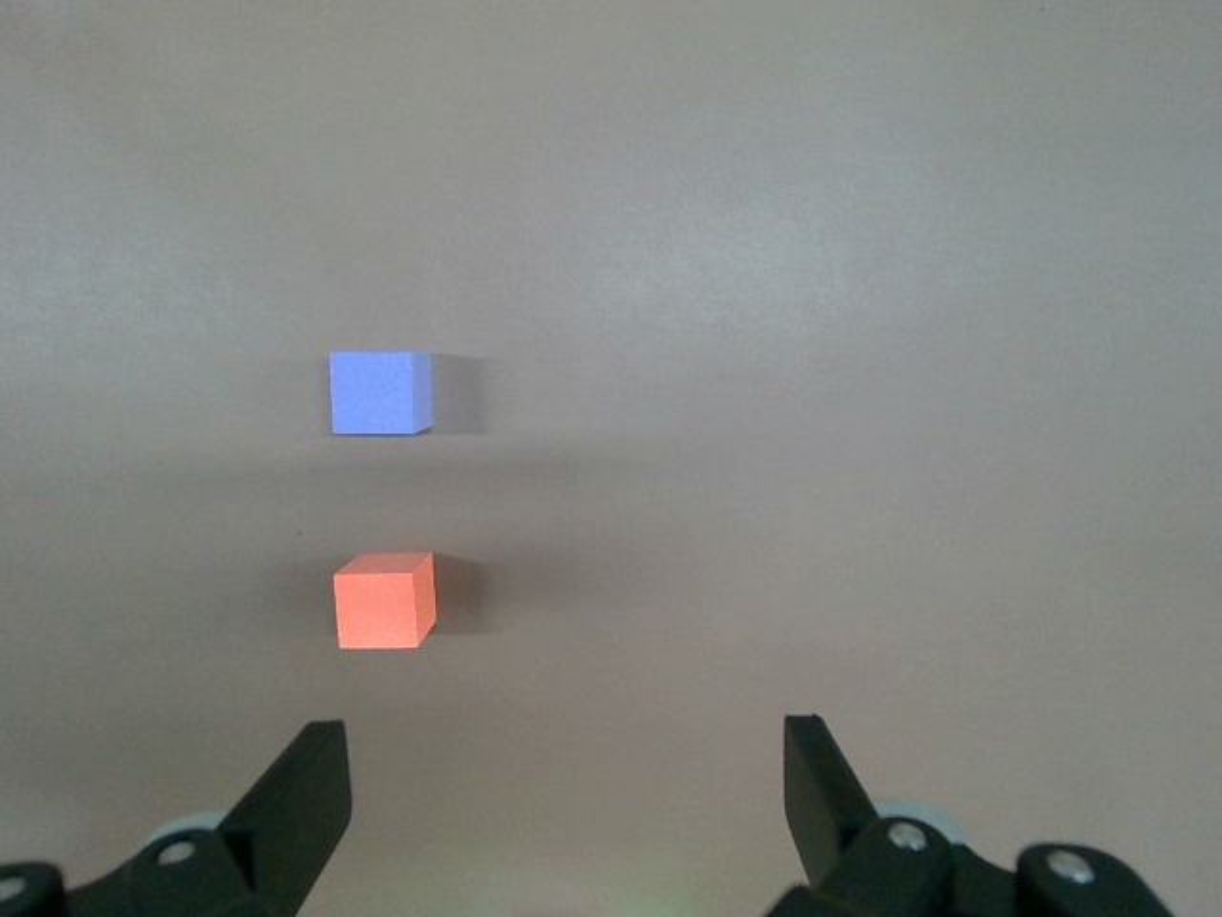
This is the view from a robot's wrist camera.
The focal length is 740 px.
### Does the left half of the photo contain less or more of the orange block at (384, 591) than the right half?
More.

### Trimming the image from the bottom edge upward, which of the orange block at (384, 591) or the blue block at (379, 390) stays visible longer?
The blue block.

